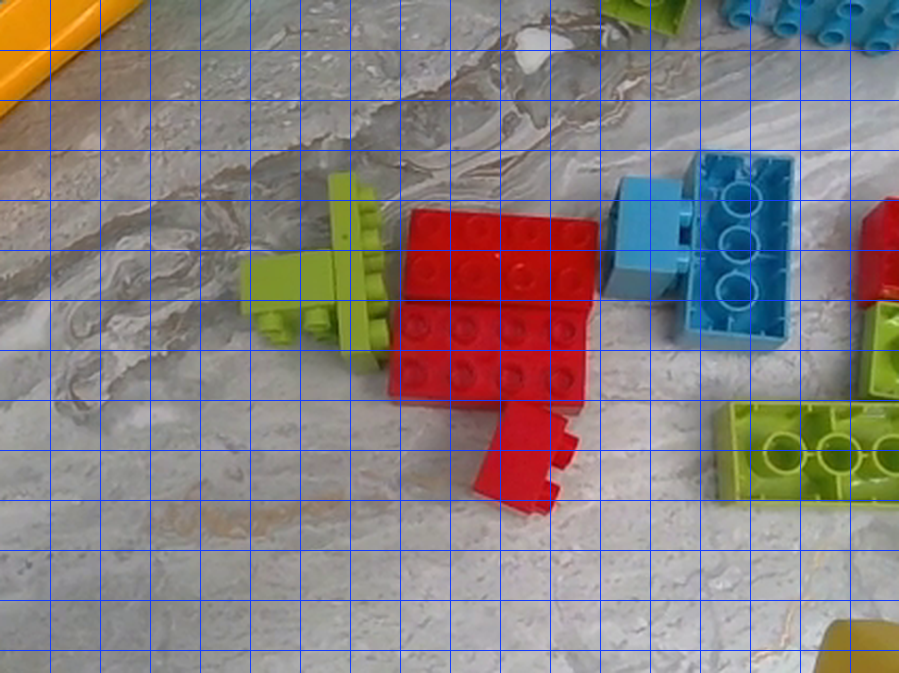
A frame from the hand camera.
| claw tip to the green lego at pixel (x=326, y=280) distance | 192 millimeters |
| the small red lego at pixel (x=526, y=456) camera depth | 253 millimeters |
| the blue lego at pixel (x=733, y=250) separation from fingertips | 228 millimeters |
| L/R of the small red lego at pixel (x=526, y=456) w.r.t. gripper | right |
